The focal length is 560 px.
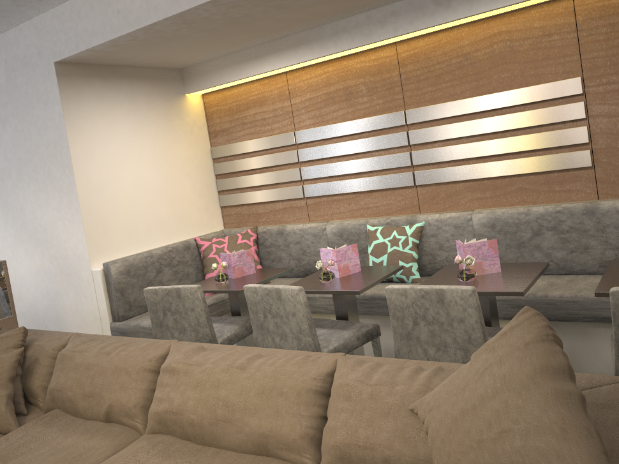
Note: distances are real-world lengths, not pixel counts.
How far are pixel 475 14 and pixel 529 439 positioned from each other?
2.61 metres

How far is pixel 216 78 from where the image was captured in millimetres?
4271

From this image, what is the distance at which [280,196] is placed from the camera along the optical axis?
4357mm

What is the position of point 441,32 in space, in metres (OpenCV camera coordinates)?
(0.82, -1.24, 3.42)

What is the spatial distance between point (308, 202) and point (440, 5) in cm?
170

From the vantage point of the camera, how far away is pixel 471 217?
11.1 ft

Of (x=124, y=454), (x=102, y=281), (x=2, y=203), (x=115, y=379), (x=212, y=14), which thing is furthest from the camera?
(x=2, y=203)

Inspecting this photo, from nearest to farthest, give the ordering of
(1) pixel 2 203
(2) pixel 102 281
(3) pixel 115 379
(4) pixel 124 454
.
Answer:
(4) pixel 124 454 < (3) pixel 115 379 < (2) pixel 102 281 < (1) pixel 2 203

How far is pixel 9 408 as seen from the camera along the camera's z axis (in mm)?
2471

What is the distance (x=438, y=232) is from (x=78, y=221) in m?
2.33

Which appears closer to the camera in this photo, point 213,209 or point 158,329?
point 158,329

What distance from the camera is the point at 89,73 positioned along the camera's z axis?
377cm

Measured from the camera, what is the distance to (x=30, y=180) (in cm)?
396

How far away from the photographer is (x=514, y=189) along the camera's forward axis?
338cm

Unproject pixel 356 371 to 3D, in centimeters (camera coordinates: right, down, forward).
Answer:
(14, 43, 176)

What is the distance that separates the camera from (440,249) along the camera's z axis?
3533 mm

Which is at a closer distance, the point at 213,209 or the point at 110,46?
the point at 110,46

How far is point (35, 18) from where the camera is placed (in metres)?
3.59

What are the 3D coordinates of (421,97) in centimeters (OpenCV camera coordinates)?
(72, -87, 358)

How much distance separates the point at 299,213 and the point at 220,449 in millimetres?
2518

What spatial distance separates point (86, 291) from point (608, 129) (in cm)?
336

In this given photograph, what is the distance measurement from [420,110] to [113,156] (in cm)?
212
